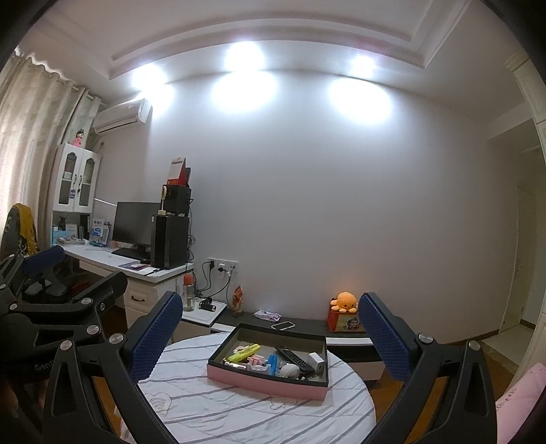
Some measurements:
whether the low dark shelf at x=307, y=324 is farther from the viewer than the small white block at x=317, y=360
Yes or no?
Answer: Yes.
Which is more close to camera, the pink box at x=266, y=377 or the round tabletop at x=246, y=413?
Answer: The round tabletop is nearer the lens.
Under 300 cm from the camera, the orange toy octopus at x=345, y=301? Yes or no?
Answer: Yes.
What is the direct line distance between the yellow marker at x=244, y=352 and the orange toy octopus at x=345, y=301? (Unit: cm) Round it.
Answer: Roughly 102 cm.
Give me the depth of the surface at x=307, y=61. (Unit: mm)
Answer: 1388 mm, roughly.
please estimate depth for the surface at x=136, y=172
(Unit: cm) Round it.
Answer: Depth: 168 cm.
